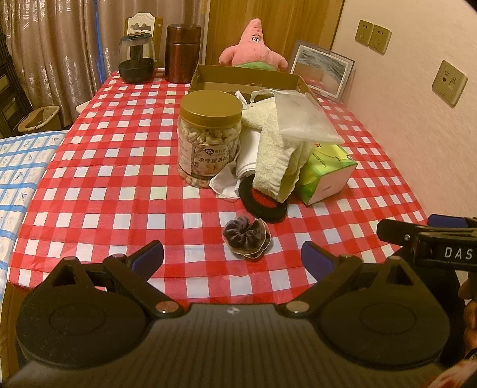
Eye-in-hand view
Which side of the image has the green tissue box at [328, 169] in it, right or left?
right
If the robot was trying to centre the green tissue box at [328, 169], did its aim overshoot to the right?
no
